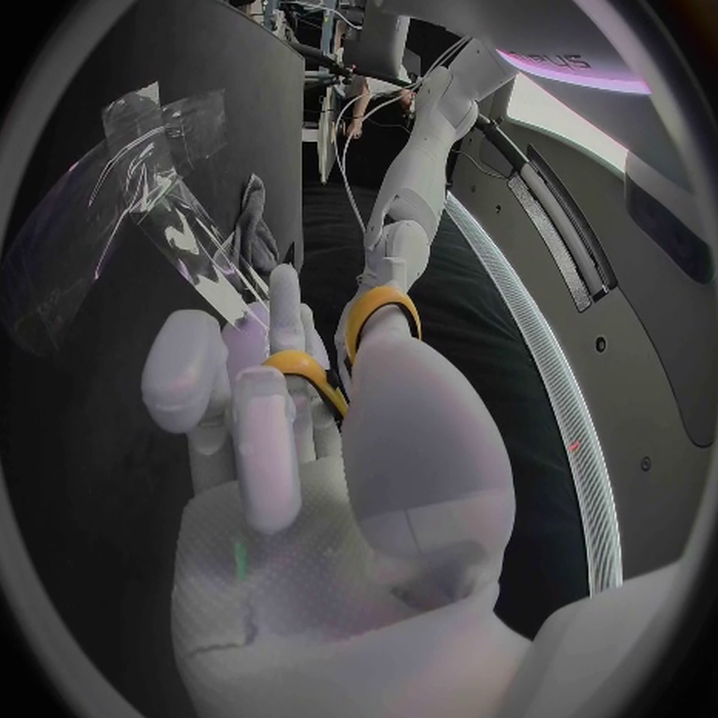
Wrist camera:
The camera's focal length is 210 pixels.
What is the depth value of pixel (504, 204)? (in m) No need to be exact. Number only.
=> 1.47
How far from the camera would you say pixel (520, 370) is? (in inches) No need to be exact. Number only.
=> 46
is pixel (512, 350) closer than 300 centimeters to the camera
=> Yep.
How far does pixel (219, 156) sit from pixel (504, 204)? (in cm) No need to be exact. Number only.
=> 223
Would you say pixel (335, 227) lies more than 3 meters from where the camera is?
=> Nope.
